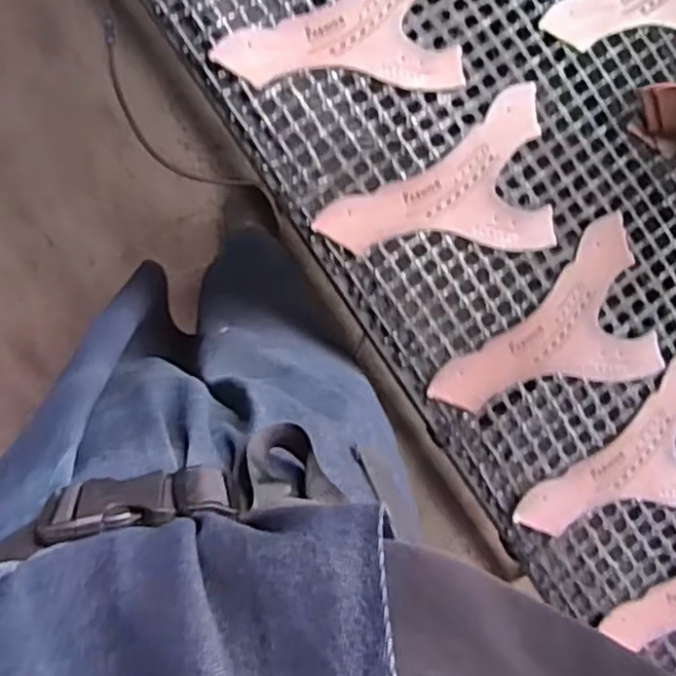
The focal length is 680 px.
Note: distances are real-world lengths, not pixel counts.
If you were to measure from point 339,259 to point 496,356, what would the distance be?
163mm

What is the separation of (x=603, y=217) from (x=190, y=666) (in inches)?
19.39

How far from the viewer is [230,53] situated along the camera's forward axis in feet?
1.693

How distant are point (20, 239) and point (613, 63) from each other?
106.0cm

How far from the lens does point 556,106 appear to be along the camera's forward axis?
561 millimetres

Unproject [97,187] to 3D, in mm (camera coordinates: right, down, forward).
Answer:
(-436, -285, 1230)

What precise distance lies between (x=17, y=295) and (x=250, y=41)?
0.901 metres

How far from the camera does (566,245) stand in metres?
0.585

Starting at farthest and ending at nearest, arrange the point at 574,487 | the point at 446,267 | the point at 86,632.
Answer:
the point at 574,487, the point at 446,267, the point at 86,632

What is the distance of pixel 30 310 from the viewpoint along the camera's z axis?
1.261m

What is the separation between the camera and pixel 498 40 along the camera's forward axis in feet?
1.774

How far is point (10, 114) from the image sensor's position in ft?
3.816

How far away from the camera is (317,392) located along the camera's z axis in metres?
0.523

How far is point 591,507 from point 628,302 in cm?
19.0

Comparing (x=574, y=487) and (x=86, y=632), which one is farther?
(x=574, y=487)

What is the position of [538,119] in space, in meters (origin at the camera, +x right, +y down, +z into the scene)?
(0.178, -0.194, 0.561)

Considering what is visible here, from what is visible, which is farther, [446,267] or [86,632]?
[446,267]

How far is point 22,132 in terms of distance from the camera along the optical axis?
1177 mm

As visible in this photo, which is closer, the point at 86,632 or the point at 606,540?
the point at 86,632

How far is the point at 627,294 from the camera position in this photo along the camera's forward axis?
59.9cm

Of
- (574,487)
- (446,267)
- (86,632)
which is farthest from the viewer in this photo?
(574,487)

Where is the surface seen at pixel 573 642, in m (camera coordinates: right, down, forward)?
(0.088, 0.107, 0.276)

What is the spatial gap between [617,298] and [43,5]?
109.5cm
